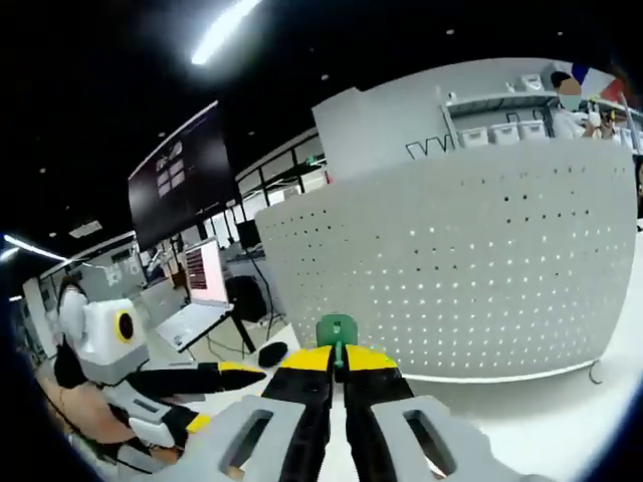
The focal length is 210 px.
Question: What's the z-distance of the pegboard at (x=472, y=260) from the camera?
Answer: around 0.227 m

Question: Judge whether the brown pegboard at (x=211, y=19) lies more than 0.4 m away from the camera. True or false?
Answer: not in the image

